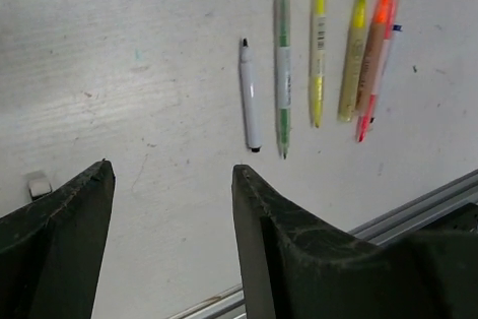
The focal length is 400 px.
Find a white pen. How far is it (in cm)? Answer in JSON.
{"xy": [252, 129], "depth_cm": 31.0}
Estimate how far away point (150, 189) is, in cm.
28.8
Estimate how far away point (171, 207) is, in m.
0.300
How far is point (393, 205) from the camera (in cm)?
42.8
